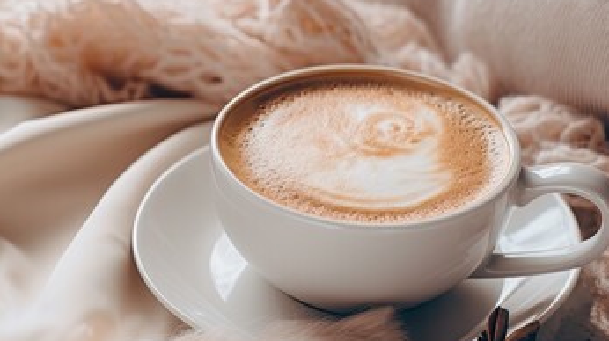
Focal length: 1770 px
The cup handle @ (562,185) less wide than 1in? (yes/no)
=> No
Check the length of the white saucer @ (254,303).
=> Approx. 6.1in
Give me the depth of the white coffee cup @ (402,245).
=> Approx. 22.6in
